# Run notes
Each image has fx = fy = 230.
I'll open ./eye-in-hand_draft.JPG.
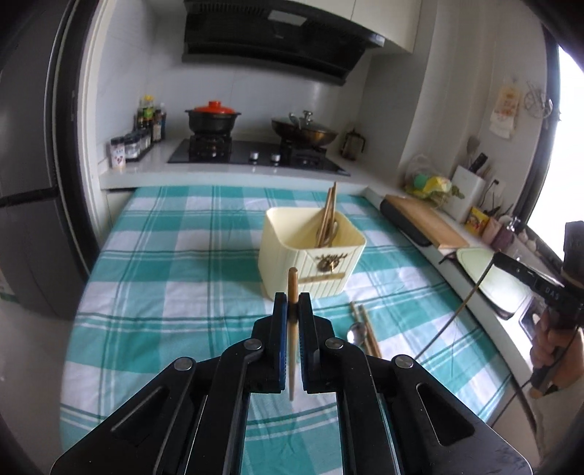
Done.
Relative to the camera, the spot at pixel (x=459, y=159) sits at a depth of 82.3 centimetres.
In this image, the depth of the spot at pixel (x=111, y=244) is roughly 40.2 centimetres.
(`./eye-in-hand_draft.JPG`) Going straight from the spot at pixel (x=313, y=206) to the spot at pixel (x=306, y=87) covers 82.9 centimetres.
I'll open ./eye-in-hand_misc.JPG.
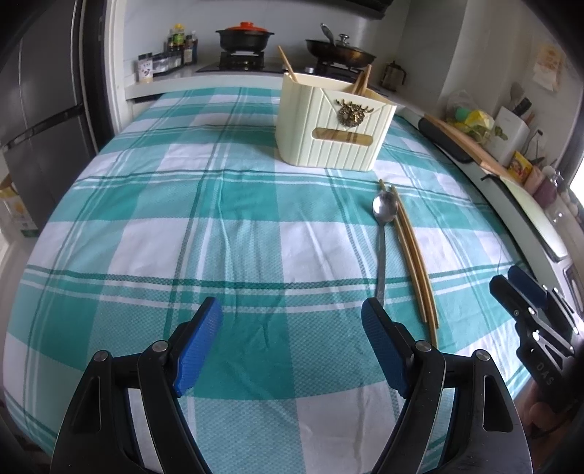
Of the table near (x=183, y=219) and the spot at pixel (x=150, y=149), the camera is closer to the table near (x=183, y=219).
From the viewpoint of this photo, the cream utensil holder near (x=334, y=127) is 27.9 centimetres away.
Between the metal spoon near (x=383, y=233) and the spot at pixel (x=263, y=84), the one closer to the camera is the metal spoon near (x=383, y=233).
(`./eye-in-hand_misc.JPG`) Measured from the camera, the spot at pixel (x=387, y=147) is 45.0 centimetres away.
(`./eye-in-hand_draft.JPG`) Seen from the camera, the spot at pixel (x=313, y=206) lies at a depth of 74.4 centimetres.
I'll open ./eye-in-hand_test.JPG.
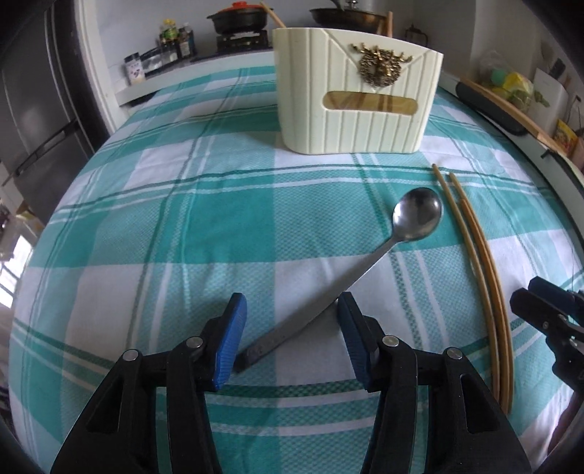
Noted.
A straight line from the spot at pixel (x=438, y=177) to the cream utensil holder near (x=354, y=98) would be 11.3 centimetres long.
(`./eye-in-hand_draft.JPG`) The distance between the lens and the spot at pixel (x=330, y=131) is 90.4 centimetres.
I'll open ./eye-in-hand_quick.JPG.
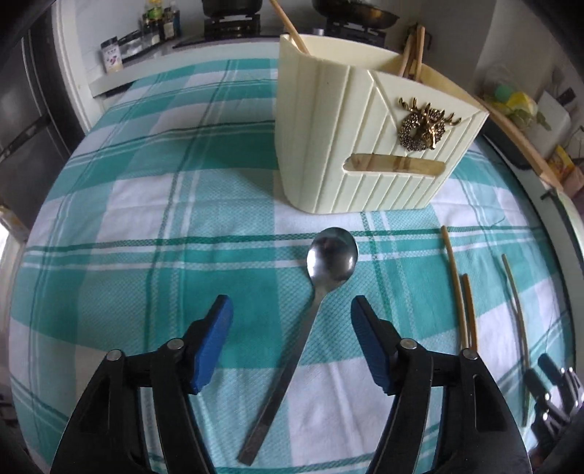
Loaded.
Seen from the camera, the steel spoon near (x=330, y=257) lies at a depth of 15.4 centimetres.
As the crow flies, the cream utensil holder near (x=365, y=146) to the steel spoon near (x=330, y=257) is 7.8 centimetres.
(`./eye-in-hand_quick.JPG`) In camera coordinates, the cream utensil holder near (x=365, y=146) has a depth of 12.8 centimetres.
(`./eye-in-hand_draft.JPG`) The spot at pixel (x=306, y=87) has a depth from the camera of 106.9 centimetres.
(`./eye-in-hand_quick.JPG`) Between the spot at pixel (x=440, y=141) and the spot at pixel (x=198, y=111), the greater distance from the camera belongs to the spot at pixel (x=198, y=111).
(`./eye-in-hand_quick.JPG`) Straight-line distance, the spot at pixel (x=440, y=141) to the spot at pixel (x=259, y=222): 15.5 centimetres.
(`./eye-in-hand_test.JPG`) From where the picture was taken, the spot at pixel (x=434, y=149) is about 22.5 centimetres away.
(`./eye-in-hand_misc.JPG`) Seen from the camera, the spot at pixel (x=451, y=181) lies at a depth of 41.6 centimetres.
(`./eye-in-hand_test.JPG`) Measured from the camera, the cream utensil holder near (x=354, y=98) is 16.2 centimetres away.
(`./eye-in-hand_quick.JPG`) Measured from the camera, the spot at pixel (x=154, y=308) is 13.7 centimetres away.
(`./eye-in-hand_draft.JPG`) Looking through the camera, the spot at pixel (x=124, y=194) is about 61.5 centimetres away.
